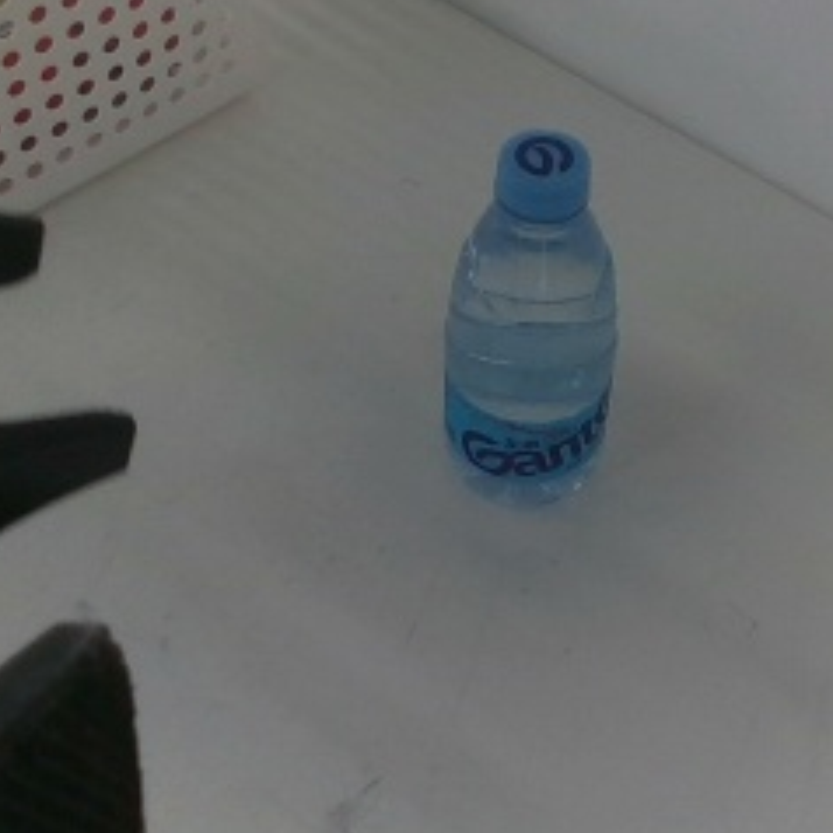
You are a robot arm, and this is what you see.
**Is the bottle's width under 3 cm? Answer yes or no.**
No.

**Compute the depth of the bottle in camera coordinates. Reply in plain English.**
Approximately 56.0 cm.

